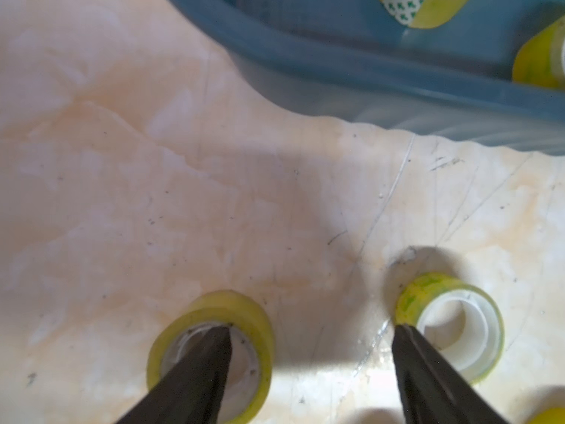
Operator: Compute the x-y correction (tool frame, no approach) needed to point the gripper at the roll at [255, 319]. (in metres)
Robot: Left: 0.022 metres, up: 0.004 metres.
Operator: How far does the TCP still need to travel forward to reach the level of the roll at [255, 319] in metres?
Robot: 0.005 metres.
